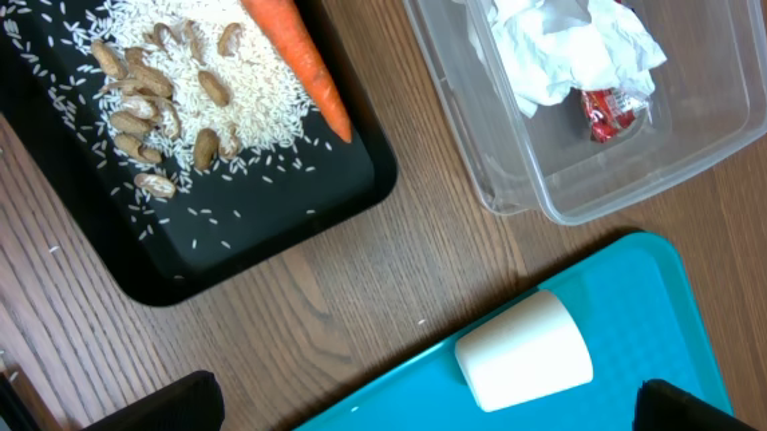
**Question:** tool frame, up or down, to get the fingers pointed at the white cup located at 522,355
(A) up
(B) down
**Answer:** B

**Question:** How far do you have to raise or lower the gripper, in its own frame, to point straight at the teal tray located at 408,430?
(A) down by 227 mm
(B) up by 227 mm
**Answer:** A

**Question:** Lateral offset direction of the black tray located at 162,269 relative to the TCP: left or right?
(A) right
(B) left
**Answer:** B

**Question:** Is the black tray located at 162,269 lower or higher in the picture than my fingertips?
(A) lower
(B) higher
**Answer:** B

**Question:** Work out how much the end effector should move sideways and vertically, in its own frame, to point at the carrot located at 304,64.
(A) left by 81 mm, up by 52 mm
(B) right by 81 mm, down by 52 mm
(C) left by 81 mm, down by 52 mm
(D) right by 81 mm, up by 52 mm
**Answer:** A

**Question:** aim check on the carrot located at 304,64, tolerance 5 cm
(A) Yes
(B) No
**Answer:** B

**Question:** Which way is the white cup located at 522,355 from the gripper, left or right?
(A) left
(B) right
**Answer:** B

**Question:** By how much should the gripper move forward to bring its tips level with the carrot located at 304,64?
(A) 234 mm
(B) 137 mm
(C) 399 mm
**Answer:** A

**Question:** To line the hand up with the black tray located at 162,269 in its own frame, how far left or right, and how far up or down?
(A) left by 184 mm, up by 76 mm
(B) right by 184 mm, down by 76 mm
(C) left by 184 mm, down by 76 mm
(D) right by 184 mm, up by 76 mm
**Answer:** C

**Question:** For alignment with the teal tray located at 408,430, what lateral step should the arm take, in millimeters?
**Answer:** Left by 17 mm

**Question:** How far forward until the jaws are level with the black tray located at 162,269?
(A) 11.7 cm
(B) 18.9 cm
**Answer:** B

